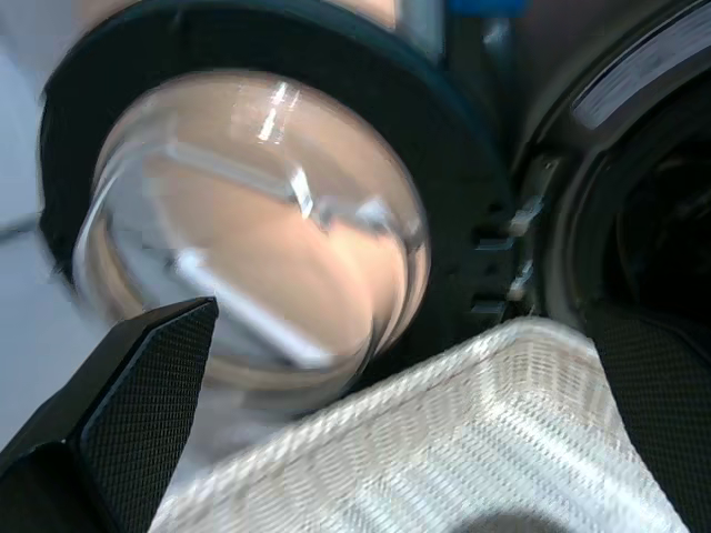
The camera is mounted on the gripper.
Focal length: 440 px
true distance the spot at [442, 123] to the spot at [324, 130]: 3.1 inches
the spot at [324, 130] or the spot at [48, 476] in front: The spot at [48, 476]
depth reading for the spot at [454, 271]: 14.0 inches
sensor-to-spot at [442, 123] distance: 11.4 inches
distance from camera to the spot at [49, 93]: 12.2 inches
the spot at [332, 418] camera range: 11.7 inches
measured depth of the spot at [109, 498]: 2.6 inches
